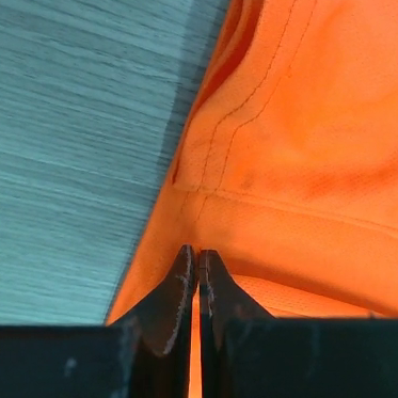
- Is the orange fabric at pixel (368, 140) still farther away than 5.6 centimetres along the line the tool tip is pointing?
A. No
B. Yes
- A.
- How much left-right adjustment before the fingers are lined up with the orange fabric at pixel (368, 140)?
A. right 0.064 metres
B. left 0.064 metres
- A.
